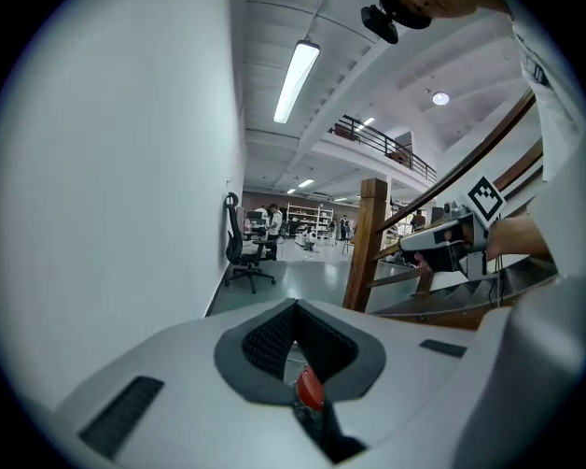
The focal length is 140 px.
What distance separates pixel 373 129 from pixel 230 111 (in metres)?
3.869

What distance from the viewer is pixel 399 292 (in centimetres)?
178.9

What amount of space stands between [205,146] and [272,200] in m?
5.226

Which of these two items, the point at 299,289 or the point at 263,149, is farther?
the point at 263,149

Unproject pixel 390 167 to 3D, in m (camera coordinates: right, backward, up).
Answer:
(2.603, -3.095, 1.781)

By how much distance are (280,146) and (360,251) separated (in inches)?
101.17

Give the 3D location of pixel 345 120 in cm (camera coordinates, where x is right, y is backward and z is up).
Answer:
(136.9, -291.9, 297.8)

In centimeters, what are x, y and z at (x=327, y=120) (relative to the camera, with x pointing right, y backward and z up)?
(48.5, -159.9, 159.0)

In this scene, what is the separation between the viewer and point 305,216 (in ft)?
18.446

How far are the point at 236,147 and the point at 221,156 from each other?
2.702 feet

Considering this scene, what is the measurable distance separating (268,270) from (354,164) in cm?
297.6

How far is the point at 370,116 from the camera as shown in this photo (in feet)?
11.994

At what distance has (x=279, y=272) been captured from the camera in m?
2.308

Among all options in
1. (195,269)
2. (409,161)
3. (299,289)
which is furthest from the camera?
(409,161)

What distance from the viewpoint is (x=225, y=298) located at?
53.46 inches

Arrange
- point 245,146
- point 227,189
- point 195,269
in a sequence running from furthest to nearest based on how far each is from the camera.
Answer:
point 245,146 → point 227,189 → point 195,269

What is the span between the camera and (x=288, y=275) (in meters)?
2.238

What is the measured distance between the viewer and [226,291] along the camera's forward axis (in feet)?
4.875

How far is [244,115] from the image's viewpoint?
71.57 inches

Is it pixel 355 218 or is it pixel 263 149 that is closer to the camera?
pixel 263 149

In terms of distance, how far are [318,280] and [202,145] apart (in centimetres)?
216.2

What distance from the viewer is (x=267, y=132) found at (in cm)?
236.0

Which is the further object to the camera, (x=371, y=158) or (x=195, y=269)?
(x=371, y=158)
